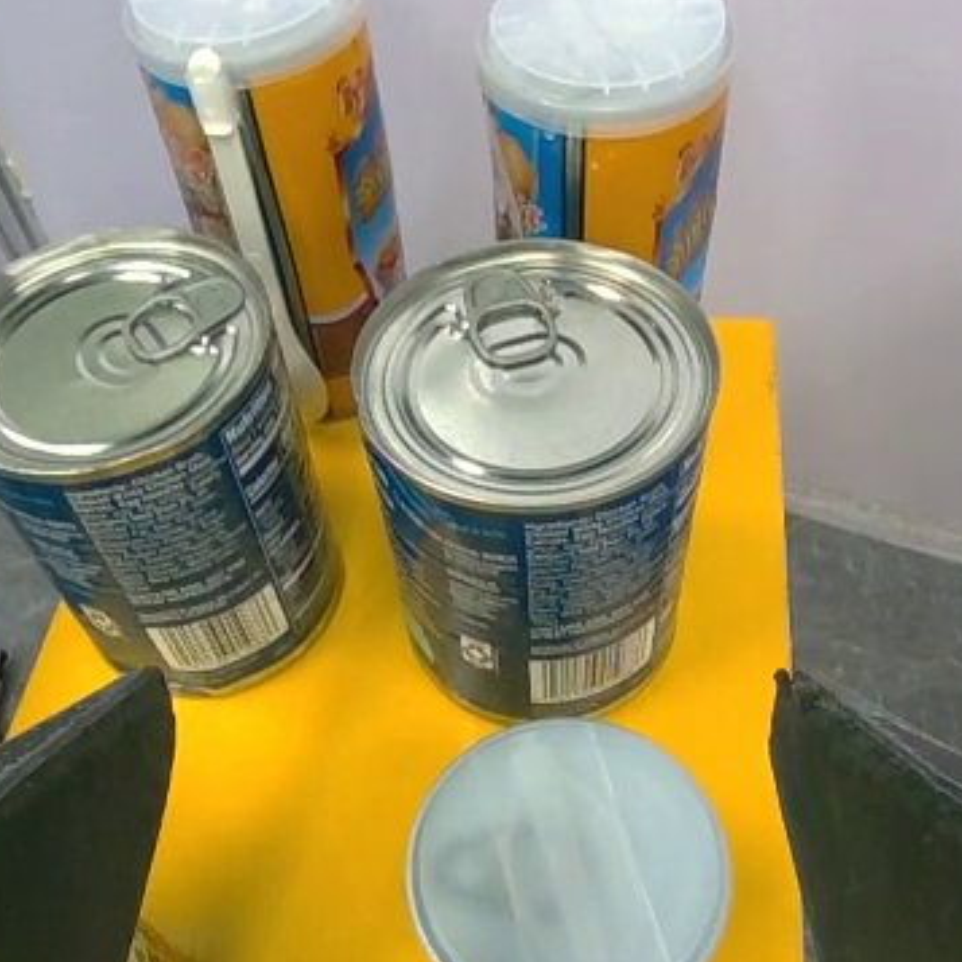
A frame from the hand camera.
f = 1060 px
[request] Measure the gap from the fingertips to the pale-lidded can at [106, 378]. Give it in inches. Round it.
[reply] About 6 inches
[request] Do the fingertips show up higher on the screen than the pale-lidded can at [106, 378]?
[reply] No
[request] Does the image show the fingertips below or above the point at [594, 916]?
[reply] Above
